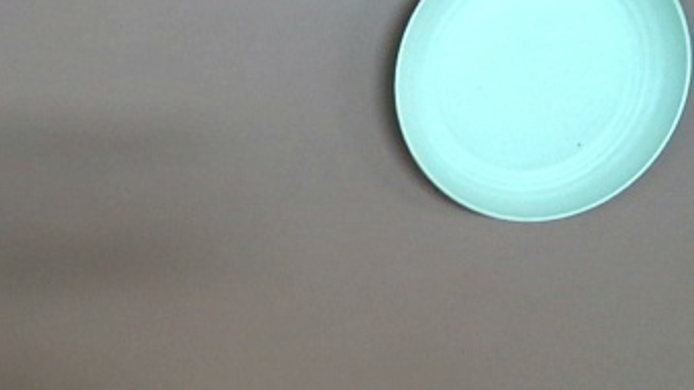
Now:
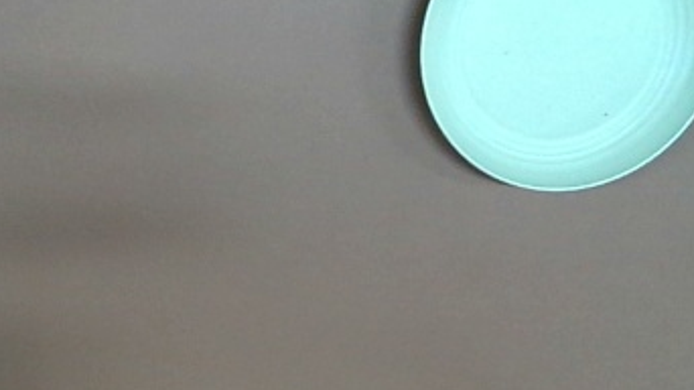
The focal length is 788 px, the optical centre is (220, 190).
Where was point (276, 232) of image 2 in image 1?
[262, 268]
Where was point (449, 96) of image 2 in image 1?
[426, 132]
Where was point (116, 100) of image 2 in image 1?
[102, 142]
